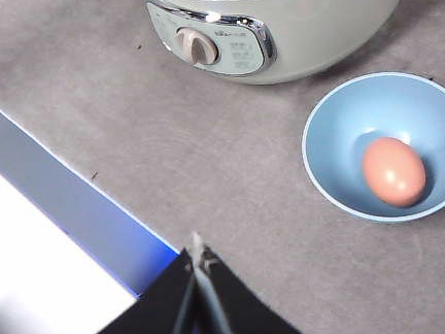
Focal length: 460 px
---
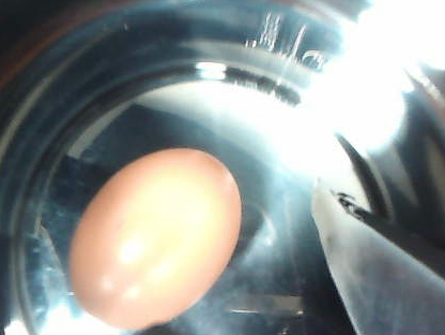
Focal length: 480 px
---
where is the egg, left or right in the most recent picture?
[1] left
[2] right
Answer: [1]
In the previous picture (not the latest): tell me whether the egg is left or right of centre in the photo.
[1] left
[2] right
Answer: [2]
